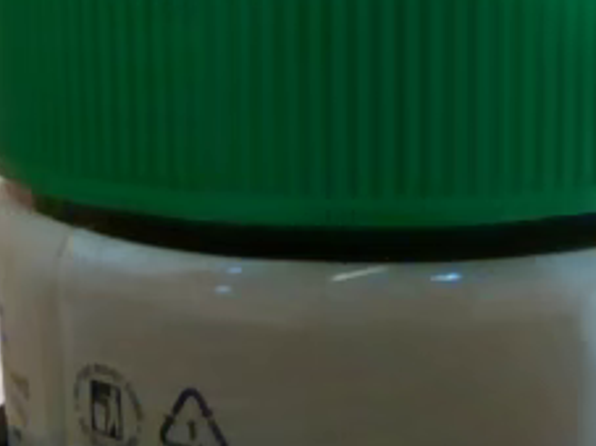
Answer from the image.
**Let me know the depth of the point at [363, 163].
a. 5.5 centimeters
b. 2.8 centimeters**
a

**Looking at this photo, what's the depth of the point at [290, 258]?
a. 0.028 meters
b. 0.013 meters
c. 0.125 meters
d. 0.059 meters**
d

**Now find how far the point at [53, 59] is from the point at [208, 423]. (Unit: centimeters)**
2.8 centimeters

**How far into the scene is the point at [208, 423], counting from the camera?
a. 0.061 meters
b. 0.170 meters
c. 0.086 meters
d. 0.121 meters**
a

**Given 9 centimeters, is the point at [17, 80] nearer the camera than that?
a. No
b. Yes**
b

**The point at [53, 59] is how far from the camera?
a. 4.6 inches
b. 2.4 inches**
b

